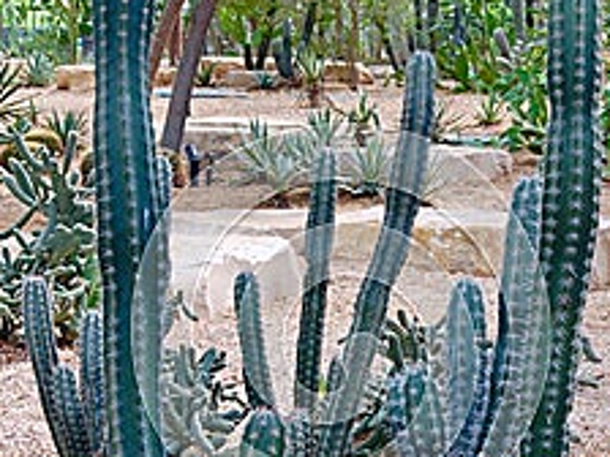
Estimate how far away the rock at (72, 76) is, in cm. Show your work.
Endpoints: (54, 78), (94, 78)
Actual span ≈ 38.1 cm
Span in the image = 94 - 54 = 40 px
Focal length ≈ 1870 px
Depth = focal length * actual span / span in the image = 1870 * 38.1 / 40 = 1781.2 cm
